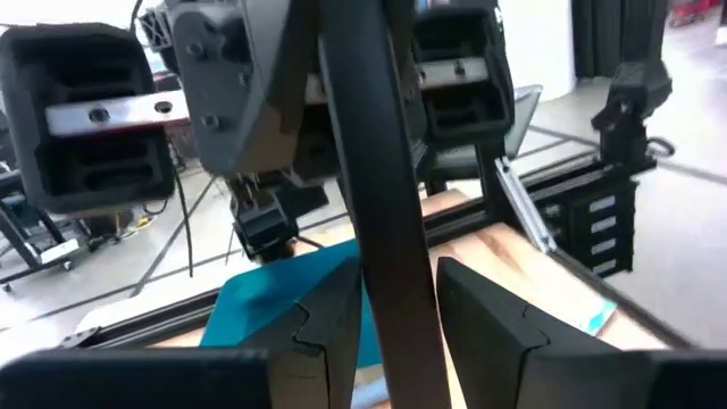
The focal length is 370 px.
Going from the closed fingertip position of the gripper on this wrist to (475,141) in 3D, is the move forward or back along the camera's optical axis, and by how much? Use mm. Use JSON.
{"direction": "forward", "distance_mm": 55}

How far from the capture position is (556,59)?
13.527 feet

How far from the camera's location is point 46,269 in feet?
11.705

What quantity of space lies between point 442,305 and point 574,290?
1.323 ft

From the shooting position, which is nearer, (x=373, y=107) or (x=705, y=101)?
(x=373, y=107)

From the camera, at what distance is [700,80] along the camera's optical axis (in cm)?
362.1

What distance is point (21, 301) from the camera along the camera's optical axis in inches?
121.61

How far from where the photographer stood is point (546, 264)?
484mm

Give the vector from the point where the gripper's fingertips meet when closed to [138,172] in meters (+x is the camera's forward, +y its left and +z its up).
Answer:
(0.024, 0.093, 0.032)

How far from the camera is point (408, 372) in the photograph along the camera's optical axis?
0.102 m

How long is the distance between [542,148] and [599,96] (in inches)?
60.35

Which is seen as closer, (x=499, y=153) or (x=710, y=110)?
(x=499, y=153)

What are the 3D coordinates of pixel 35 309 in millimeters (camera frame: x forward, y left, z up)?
(2863, 2603, -802)

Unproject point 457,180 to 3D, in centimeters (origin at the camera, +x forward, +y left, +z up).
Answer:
(77.2, -18.9, 5.8)

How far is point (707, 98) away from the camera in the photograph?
316.8cm

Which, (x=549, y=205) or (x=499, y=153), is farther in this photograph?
(x=549, y=205)

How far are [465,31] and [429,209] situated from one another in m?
0.541

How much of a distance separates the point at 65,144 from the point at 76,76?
0.025 meters

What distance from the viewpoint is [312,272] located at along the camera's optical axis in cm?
54.8

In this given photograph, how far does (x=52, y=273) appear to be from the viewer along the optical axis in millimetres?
3471

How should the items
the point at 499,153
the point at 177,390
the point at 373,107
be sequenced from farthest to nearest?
1. the point at 499,153
2. the point at 373,107
3. the point at 177,390

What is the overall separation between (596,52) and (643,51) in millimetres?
4497

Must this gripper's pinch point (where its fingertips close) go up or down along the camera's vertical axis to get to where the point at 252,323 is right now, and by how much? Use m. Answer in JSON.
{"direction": "down", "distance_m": 0.150}

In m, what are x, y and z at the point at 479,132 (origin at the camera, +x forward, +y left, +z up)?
(0.162, -0.050, 0.033)

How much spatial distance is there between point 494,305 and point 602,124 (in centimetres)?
68.1

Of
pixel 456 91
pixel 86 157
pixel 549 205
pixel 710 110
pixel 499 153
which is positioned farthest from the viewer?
pixel 710 110

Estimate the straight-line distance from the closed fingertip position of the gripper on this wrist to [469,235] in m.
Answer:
0.512
